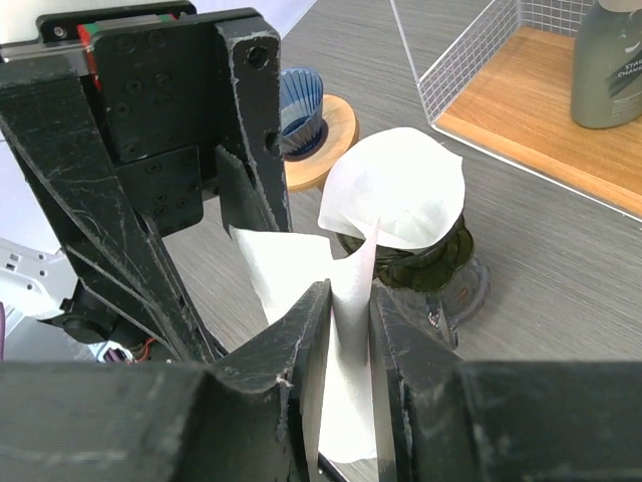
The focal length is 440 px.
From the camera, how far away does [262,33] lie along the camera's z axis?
149 mm

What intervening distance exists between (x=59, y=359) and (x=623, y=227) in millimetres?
771

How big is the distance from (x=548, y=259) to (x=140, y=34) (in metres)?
0.42

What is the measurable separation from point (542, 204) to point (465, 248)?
15.6 centimetres

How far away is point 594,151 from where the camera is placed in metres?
0.45

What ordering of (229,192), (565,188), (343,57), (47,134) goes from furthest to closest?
(343,57)
(565,188)
(229,192)
(47,134)

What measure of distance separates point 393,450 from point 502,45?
62.9 centimetres

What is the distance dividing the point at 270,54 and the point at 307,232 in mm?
435

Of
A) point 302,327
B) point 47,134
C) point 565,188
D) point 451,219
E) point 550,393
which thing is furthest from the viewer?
point 565,188

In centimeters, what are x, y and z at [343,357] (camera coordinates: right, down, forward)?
(0.8, 4.1, 15.1)

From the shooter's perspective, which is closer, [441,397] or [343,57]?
[441,397]

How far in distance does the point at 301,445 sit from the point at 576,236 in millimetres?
435

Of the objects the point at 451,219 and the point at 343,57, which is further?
the point at 343,57

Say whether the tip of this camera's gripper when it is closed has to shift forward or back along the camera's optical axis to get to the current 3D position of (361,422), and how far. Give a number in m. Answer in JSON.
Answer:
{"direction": "forward", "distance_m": 0.024}

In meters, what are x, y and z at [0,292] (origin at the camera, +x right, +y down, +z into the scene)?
(-0.318, 0.052, 0.457)

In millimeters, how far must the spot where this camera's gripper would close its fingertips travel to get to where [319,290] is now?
21

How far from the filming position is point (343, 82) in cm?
69.4

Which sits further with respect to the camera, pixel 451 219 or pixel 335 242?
pixel 335 242

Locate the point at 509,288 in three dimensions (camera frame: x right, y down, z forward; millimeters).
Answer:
(195, 49, 434)

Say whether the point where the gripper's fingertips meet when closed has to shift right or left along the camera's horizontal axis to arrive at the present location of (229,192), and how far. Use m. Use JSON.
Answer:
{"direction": "left", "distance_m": 0.048}

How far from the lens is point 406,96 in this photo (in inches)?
24.39

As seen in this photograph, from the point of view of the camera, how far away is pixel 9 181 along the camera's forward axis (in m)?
0.72

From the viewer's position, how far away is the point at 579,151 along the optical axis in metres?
0.45

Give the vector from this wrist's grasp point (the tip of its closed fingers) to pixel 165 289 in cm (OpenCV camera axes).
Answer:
(-6.5, 0.0, 1.0)

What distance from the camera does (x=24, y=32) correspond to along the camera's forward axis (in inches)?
5.44

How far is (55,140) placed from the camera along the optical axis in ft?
0.43

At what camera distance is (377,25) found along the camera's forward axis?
724 millimetres
